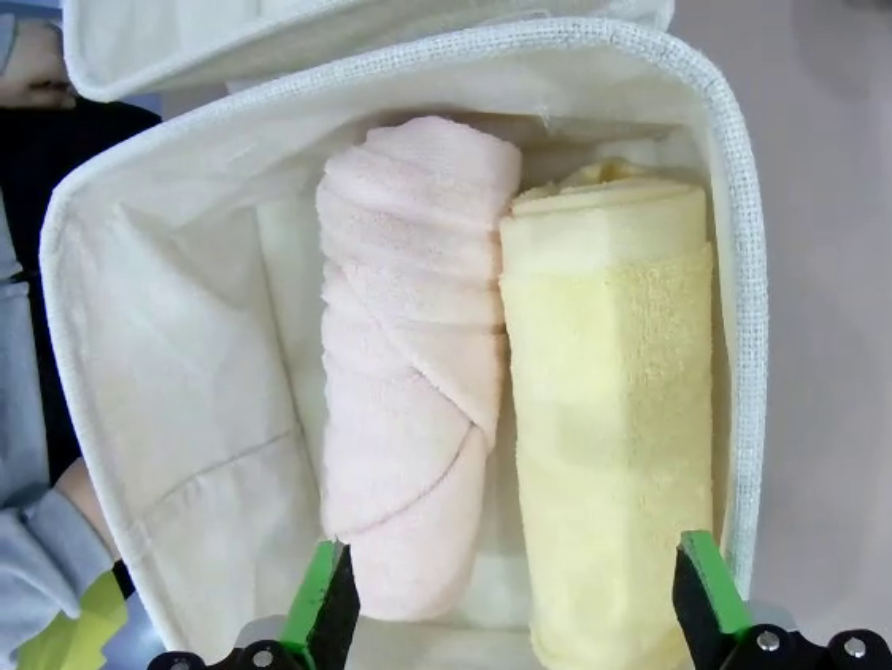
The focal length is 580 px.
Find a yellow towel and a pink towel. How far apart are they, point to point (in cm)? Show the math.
Yellow towel: at (608, 253), depth ≈ 17.3 cm
Pink towel: at (410, 202), depth ≈ 19.2 cm
Offset across the image ≈ 6.9 cm
Depth offset = 19.2 - 17.3 = 1.9 cm
Distance = √(offset across the image² + depth offset²) = √(6.9² + 1.9²) = 7.2 cm
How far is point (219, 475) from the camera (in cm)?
23.9
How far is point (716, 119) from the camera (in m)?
0.105
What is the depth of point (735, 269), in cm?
11.8
